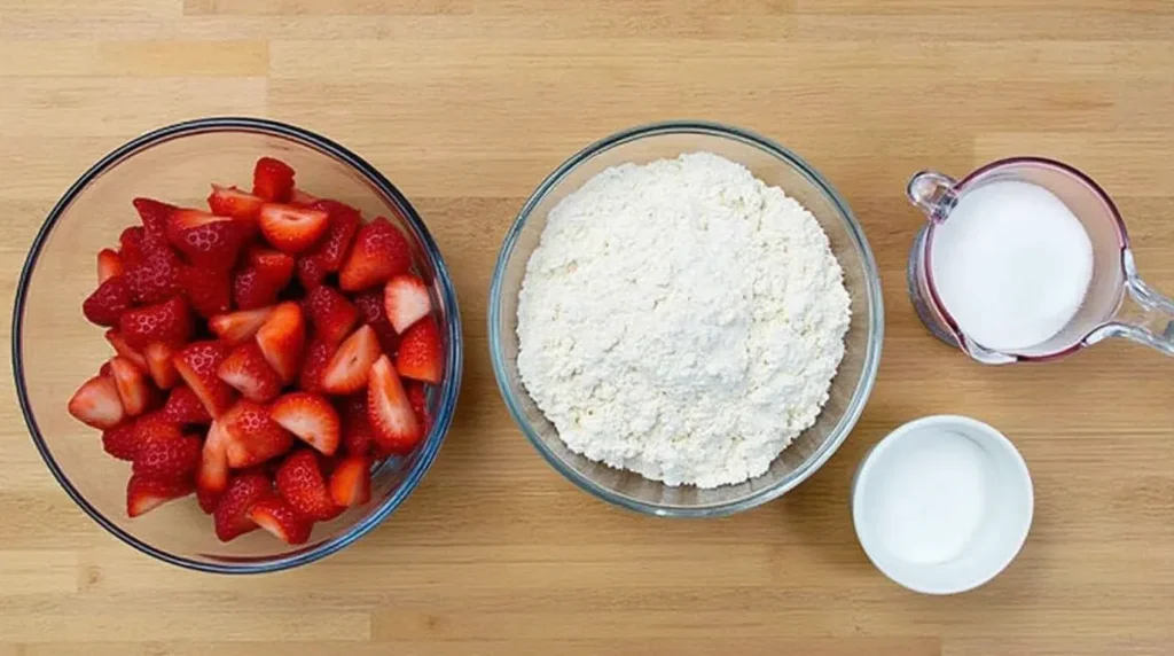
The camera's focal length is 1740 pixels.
In reality, the clear glass mixing bowl at (856,337) is 7.2 inches wide.
For the bowl of sliced strawberry at (237,344), the width is 8.1 inches.
From the look of it, the bowl of flour at (687,319) is 30.2 inches from the camera.
From the image, the width of the small white bowl at (937,494) is estimated at 3.3 inches.
The distance between the lens and the red strawberry at (391,411) is 30.5 inches.
In reality, the red strawberry at (391,411) is 0.8 inches wide.
